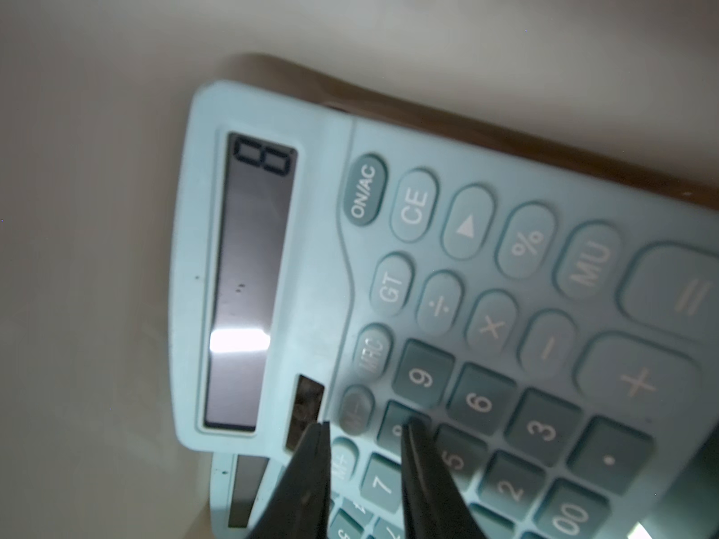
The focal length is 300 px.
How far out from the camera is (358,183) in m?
0.082

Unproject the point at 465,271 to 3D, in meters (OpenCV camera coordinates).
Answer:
(0.028, 0.000, 0.079)

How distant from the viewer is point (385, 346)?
0.089 meters

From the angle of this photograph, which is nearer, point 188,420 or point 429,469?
point 429,469

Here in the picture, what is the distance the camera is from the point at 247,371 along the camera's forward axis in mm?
109

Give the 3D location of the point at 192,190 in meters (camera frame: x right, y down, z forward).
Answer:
(-0.049, -0.022, 0.092)

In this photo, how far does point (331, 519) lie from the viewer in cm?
13.1

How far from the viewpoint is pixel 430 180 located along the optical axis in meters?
0.076

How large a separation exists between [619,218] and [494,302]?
0.106 ft

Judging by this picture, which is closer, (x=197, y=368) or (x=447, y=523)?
(x=447, y=523)

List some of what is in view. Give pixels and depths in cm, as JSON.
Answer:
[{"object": "top calculator", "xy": [492, 280], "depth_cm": 7.7}]

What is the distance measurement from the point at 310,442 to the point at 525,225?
3.03 inches

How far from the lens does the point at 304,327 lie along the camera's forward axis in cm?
9.9

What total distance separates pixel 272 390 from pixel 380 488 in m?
0.048

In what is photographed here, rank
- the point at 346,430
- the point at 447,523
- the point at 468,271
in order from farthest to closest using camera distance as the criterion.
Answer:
the point at 346,430 > the point at 468,271 > the point at 447,523

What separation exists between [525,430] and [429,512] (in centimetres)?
3.6

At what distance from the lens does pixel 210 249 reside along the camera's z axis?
0.097m

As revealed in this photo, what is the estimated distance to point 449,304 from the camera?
0.081 m
